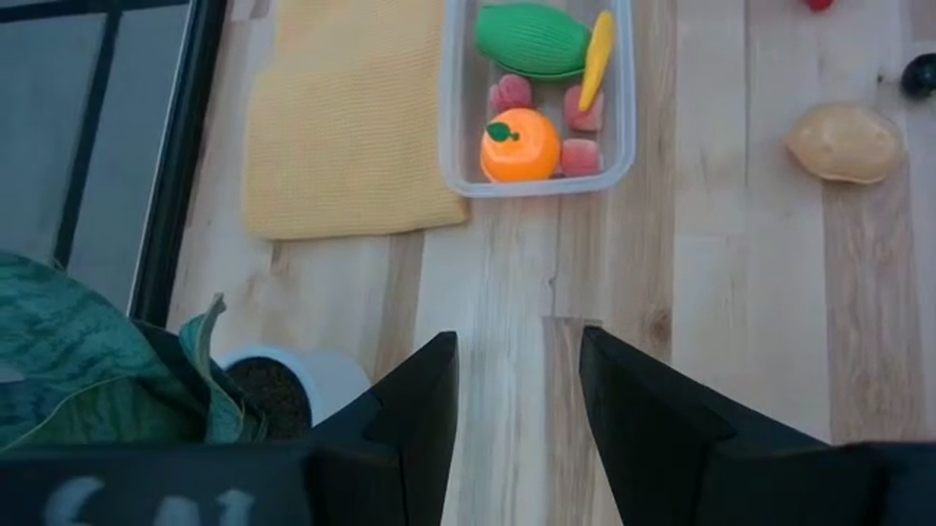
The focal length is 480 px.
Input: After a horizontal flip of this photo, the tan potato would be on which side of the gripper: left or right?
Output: left
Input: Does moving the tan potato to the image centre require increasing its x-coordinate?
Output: no
